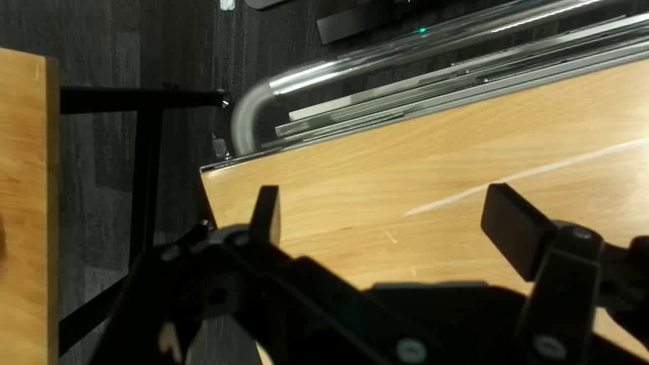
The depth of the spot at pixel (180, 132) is 116.4 centimeters.
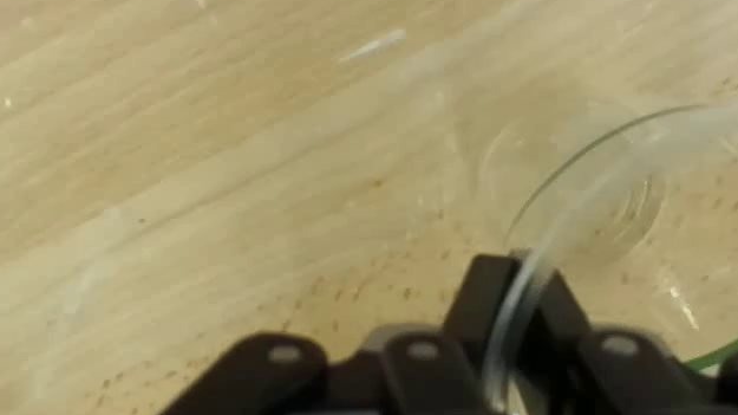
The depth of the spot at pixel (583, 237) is 23.9 centimeters.
